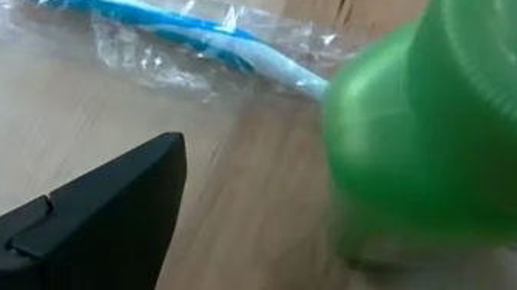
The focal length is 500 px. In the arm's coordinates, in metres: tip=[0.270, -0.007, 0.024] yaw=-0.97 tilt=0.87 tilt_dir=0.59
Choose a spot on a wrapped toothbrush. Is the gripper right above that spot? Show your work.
Wrapped toothbrush: at (156, 28)
Going straight down, the gripper lands at: (336, 190)
Offset right in the image ≈ -0.050 m
Offset up in the image ≈ 0.044 m
Image right, in the arm's axes = (cos(yaw), sin(yaw)) = (cos(-0.97), sin(-0.97)) = (0.565, -0.825)
Image up, in the arm's axes = (-sin(yaw), cos(yaw)) = (0.825, 0.565)
Move = offset right * image right + offset up * image up = -0.050 * (0.565, -0.825) + 0.044 * (0.825, 0.565) = (0.008, 0.066) m
Goal = tip + move = (0.270, -0.007) + (0.008, 0.066) = (0.278, 0.059) m
Length of the move = sqrt(0.008^2 + 0.066^2) = 0.066 m
Lined up (within 0.02 m)? 0.066 >= 0.02, so no
